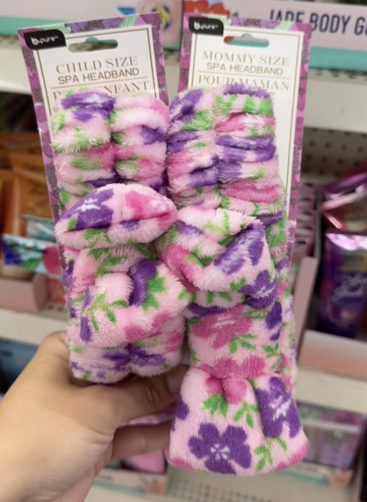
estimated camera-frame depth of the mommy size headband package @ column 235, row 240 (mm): 350
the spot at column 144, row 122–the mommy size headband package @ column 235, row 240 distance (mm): 75
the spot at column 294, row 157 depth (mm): 424
